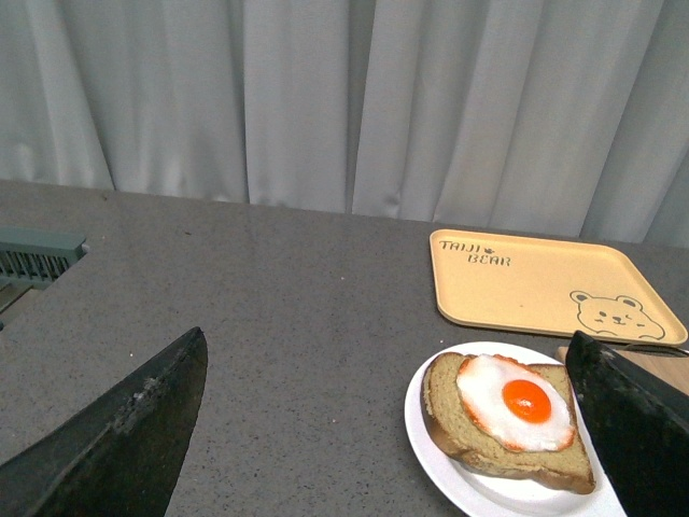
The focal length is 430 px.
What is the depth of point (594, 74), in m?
0.595
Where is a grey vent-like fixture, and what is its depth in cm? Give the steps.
Pixel: (38, 260)
Endpoints: (37, 288), (44, 232)
Size in pixels = √((44 - 37)² + (288 - 232)²) = 56 px
Physical size ≈ 9.0 cm
Distance from the camera = focal length · physical size / size in pixels = 430 · 9.0 / 56 = 69.1 cm
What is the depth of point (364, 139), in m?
0.676
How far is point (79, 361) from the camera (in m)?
0.448
